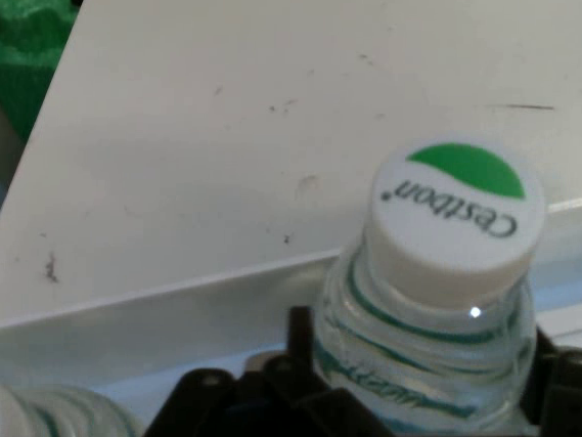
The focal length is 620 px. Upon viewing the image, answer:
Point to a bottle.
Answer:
(429, 320)

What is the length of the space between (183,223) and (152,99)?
97 millimetres

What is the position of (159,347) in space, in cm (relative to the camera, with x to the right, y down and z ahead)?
(-5.6, 5.5, 26.4)

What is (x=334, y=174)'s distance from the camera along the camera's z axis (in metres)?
0.355

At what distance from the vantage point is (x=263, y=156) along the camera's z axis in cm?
36.4

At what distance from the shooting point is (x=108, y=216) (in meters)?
0.343

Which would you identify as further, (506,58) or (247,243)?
(506,58)

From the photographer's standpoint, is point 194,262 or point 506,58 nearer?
point 194,262

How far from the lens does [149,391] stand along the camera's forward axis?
0.283m

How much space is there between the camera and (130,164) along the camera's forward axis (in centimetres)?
36.3

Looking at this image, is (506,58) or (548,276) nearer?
(548,276)

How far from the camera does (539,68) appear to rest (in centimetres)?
39.5

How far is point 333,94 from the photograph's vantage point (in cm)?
38.8

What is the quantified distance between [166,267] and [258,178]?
0.242ft

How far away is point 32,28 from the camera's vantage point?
1.746 ft

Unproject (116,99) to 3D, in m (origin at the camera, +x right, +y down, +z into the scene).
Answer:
(-0.110, -0.075, 0.392)

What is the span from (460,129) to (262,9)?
165 mm

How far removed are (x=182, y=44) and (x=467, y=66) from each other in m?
0.187
